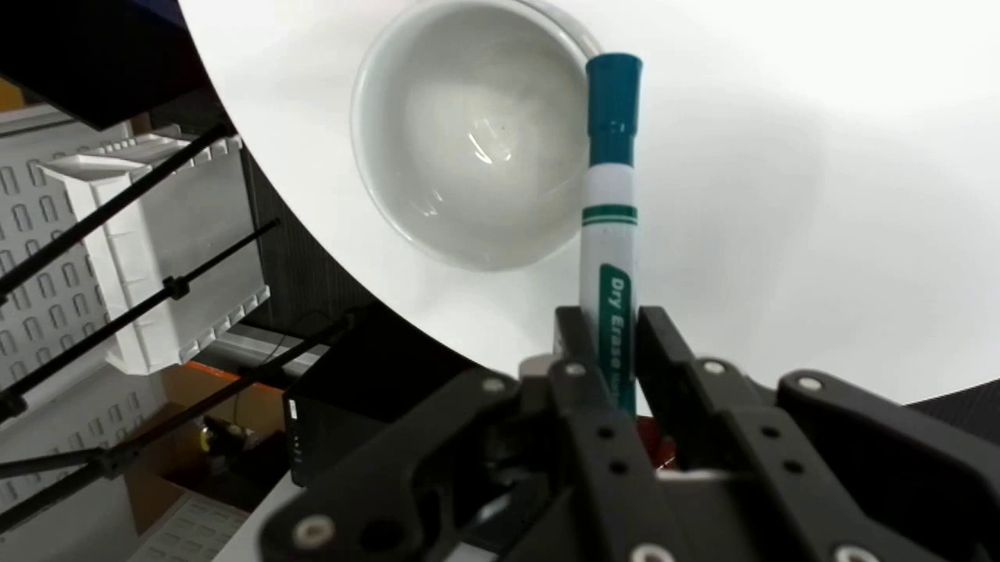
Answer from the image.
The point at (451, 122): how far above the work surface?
1.8 cm
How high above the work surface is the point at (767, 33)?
0.0 cm
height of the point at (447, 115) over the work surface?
1.9 cm
